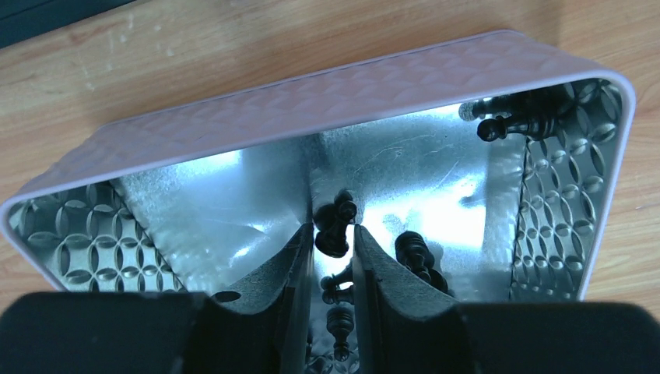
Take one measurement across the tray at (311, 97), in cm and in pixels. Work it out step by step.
Physical span ~ 16.1 cm
Opposite edges: (66, 154), (618, 169)
Span in pixels = sqrt((618 - 66)**2 + (169 - 154)**2) = 552 px
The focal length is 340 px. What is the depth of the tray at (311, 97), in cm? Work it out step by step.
Depth = focal length * physical span / span in pixels = 340 * 16.1 / 552 = 9.9 cm
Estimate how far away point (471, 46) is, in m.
0.106
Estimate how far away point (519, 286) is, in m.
0.174
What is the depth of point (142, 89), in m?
0.121
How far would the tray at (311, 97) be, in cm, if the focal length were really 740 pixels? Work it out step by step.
Depth = focal length * physical span / span in pixels = 740 * 16.1 / 552 = 21.6 cm
